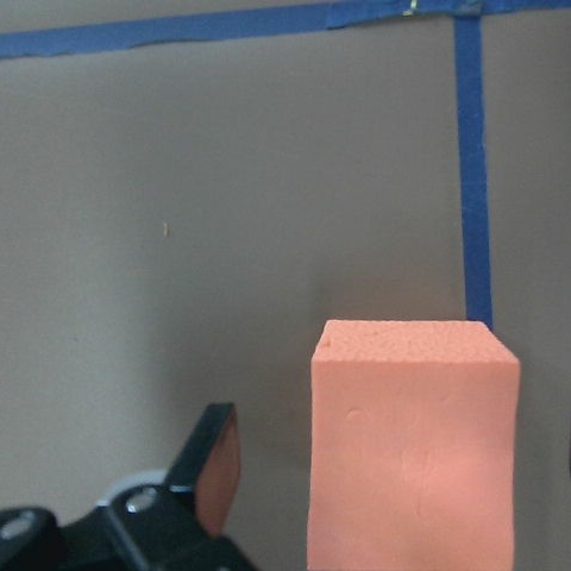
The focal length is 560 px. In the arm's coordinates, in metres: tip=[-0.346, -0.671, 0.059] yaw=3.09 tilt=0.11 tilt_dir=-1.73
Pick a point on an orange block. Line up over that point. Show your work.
Orange block: pixel (415, 397)
Where the gripper would land: (403, 418)
Gap right in the image ≈ 0.003 m
Gap up in the image ≈ 0.009 m
Image right, in the arm's axes = (cos(yaw), sin(yaw)) = (cos(3.09), sin(3.09)) = (-0.999, 0.052)
Image up, in the arm's axes = (-sin(yaw), cos(yaw)) = (-0.052, -0.999)
Move = gap right · image right + gap up · image up = 0.003 · (-0.999, 0.052) + 0.009 · (-0.052, -0.999) = (-0.003, -0.009) m
Goal = tip + move = (-0.346, -0.671) + (-0.003, -0.009) = (-0.349, -0.680) m
Length of the move = √((-0.003)² + (-0.009)²) = 0.009 m
Lined up already (within 0.02 m)? 0.009 < 0.02, so yes
